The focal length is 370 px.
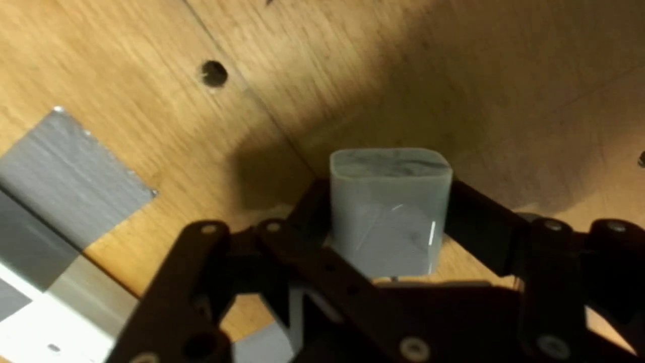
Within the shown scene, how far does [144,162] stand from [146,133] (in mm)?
12

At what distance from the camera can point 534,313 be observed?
74 mm

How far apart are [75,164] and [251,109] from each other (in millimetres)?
73

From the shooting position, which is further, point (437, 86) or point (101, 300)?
point (101, 300)

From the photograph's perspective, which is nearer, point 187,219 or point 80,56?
point 80,56

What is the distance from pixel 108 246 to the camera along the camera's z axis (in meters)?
0.165

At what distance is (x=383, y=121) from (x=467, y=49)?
0.037 metres

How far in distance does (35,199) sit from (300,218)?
114mm

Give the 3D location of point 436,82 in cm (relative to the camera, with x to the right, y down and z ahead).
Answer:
(4.0, -3.6, 13.3)

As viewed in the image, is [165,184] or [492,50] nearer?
[492,50]

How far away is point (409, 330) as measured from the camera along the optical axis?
2.75 inches

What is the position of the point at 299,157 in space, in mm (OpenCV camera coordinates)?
(-10, -10, 146)

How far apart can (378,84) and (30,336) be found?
172 mm

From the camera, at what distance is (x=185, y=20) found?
0.121 meters

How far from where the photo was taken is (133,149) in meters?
0.142

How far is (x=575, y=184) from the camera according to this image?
15.4 centimetres

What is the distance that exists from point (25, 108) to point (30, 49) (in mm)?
22

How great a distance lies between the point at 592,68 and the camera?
132 millimetres

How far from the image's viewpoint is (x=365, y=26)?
0.405 feet

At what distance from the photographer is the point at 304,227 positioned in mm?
116

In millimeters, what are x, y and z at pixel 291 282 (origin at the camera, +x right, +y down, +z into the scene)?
(-9, 25, 96)
